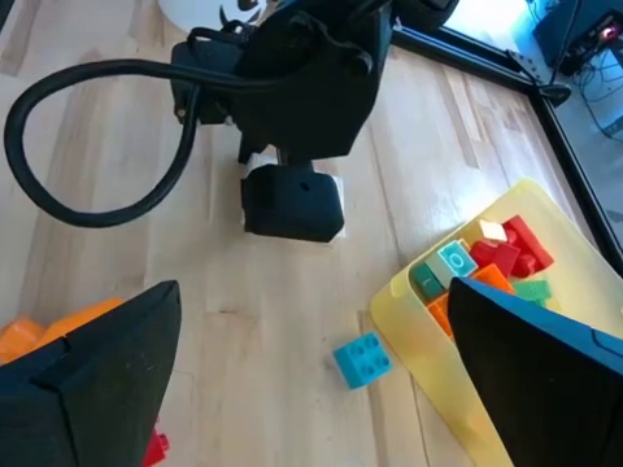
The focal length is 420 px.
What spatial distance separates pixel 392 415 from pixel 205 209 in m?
0.225

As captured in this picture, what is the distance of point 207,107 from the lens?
256 millimetres

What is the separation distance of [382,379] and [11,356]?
26.3 cm

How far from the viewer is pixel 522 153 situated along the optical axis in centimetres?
63.7

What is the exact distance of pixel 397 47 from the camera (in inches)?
24.69

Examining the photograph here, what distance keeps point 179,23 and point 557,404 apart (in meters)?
0.476

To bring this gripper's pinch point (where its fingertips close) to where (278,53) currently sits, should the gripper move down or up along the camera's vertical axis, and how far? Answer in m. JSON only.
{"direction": "up", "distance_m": 0.098}

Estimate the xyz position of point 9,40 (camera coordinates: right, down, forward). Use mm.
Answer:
(-258, -165, 342)

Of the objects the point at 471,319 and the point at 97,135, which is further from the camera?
the point at 97,135

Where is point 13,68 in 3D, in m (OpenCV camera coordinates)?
(-0.247, -0.137, 0.332)

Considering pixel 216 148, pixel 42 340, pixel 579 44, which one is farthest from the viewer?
pixel 579 44

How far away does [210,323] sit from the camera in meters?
0.306

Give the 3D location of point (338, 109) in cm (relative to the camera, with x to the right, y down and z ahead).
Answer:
(1.2, -5.7, 19.4)

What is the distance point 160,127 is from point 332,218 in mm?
193

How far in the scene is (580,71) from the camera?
11.398 ft

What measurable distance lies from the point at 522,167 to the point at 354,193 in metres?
0.314

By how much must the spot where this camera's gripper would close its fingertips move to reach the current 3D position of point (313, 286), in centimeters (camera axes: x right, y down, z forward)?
(-0.2, 2.7, 25.3)

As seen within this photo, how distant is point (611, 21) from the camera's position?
324.0 cm

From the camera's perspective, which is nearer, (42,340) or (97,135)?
(42,340)

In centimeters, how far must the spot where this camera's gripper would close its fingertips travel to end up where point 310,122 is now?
11.5

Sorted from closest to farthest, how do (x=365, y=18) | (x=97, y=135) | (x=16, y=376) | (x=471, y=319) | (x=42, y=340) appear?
(x=16, y=376) → (x=471, y=319) → (x=365, y=18) → (x=42, y=340) → (x=97, y=135)

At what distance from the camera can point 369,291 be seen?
38.7cm

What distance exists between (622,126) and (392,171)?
3548 mm

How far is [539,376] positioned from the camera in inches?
3.06

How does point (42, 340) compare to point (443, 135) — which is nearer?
point (42, 340)

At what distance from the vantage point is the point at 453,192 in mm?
515

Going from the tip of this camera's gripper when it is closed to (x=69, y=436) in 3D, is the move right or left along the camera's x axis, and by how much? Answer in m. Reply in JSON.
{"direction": "left", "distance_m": 0.038}
